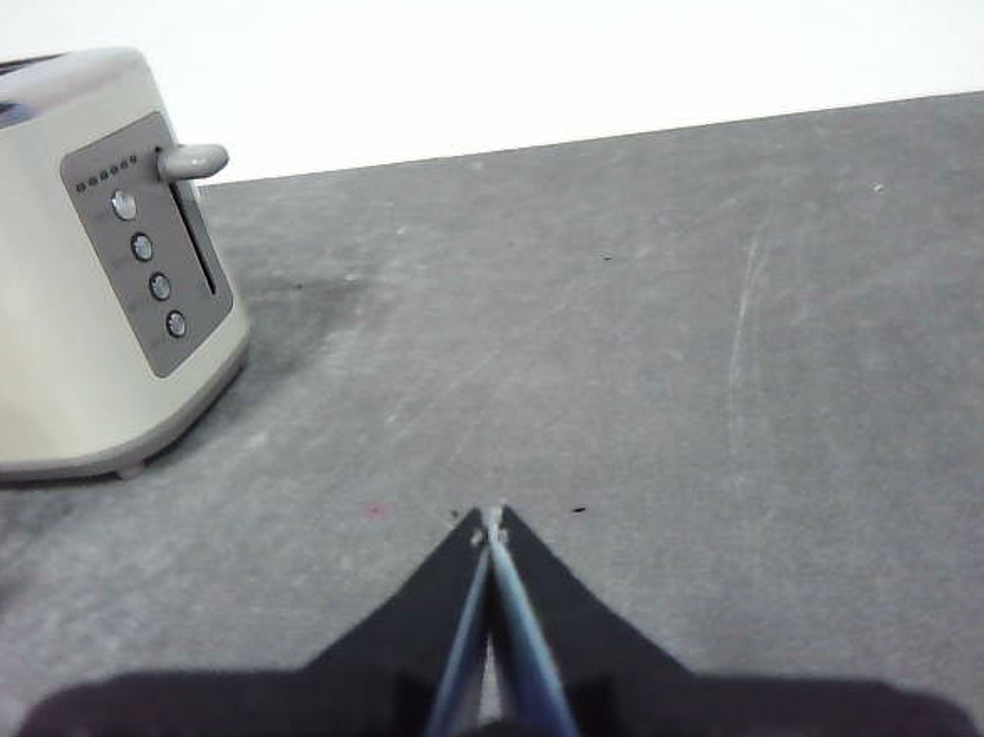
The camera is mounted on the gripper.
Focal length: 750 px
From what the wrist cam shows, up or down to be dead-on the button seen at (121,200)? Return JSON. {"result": "up"}
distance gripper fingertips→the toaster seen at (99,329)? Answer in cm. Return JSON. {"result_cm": 28.2}
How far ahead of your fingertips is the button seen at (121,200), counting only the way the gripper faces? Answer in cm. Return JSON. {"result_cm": 24.7}
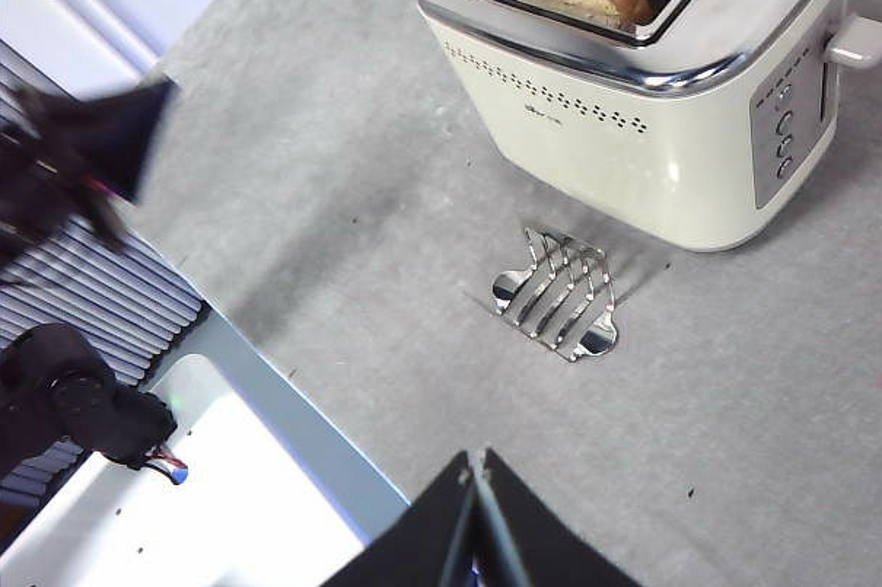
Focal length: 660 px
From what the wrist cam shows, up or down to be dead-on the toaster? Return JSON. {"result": "up"}
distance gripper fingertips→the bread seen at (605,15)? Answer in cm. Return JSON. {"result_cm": 31.0}
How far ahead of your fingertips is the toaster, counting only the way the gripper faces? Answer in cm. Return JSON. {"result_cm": 24.9}
